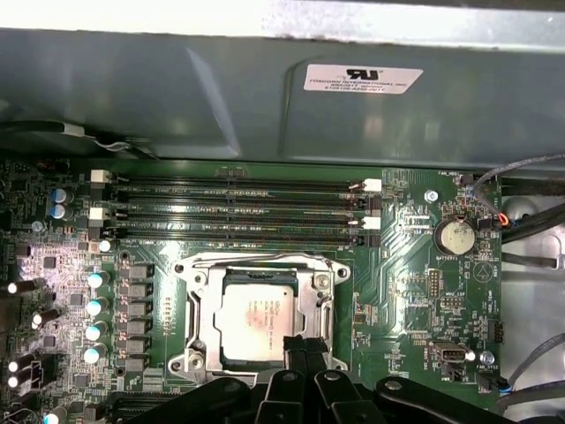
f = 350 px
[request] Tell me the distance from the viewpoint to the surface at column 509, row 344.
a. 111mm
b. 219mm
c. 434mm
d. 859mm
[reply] b
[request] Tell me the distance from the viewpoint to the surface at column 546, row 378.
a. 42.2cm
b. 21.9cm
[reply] b
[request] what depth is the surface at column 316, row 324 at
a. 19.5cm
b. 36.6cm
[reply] a
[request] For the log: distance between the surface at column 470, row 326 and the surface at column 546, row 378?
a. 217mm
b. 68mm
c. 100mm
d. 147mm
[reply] b
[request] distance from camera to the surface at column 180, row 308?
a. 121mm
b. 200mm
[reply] b
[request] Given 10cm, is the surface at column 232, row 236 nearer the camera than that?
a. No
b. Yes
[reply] a
